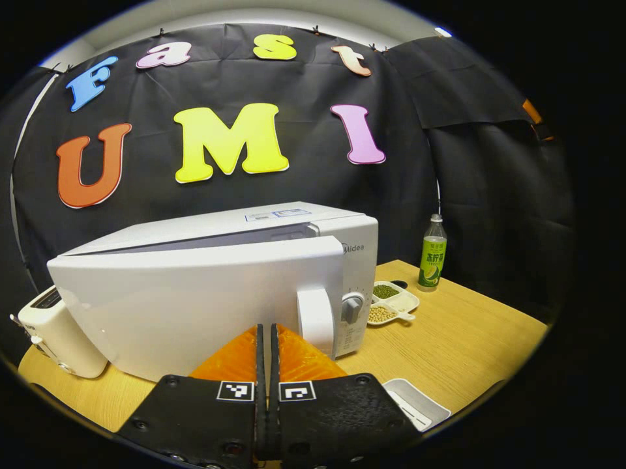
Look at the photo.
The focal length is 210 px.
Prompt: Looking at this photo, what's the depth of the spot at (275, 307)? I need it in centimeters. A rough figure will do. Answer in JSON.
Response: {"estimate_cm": 14}

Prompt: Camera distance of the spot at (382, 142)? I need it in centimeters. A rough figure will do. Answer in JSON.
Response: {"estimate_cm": 71}

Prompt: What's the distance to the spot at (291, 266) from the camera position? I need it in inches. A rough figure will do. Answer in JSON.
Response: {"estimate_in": 5}

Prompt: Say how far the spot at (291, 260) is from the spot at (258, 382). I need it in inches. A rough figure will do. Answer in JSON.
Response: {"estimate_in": 3}

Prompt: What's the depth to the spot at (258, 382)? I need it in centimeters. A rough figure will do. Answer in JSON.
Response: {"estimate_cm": 7}

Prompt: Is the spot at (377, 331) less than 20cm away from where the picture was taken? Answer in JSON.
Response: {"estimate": false}

